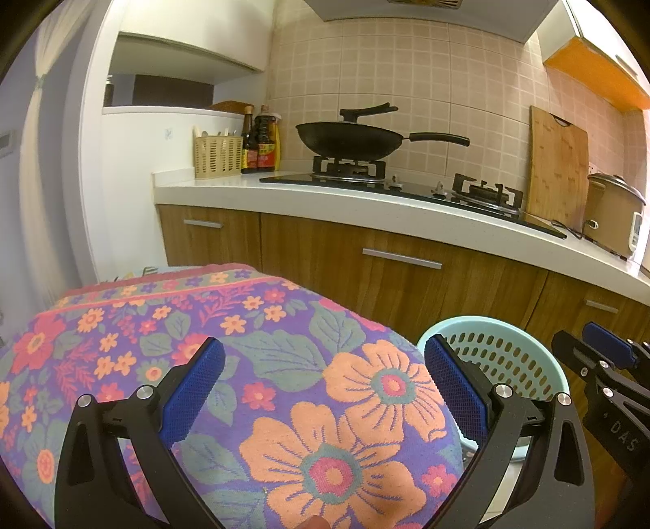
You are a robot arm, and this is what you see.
> Which of pixel (474, 319) and pixel (245, 463) is at the front, depth-wise?
Pixel (245, 463)
> Give the pixel coordinates of the floral cloth.
(284, 366)
